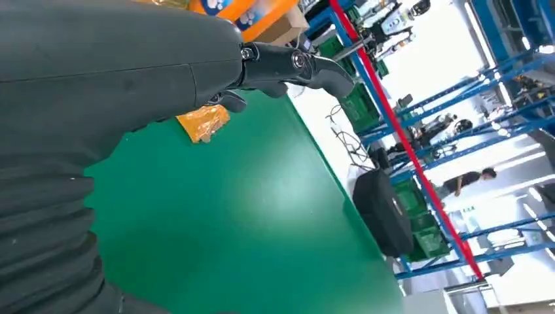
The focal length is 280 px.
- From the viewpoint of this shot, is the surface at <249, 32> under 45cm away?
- No.
